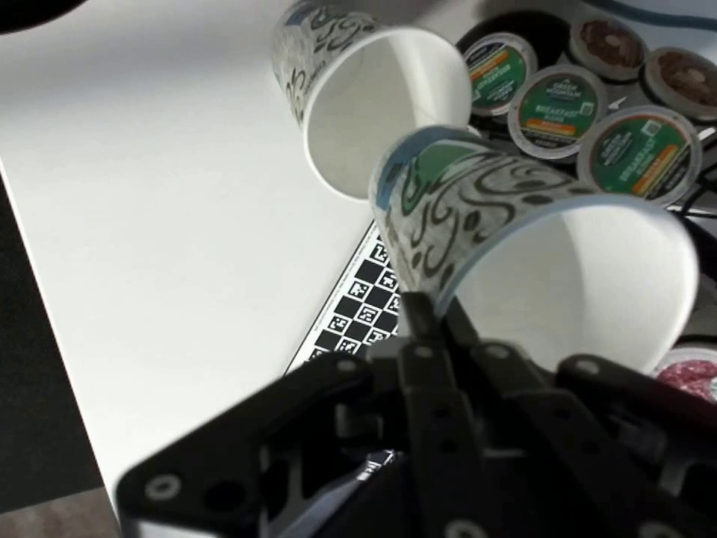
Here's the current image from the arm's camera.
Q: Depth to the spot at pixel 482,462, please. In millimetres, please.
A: 87 millimetres
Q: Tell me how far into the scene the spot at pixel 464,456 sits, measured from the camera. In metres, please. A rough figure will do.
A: 0.09 metres
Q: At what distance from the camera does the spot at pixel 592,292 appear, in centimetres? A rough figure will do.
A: 20 centimetres
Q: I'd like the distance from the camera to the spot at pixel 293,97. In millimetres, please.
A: 279 millimetres
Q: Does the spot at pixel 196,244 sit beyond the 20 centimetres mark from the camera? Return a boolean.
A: true
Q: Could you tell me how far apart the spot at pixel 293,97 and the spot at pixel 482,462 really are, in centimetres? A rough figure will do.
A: 23 centimetres
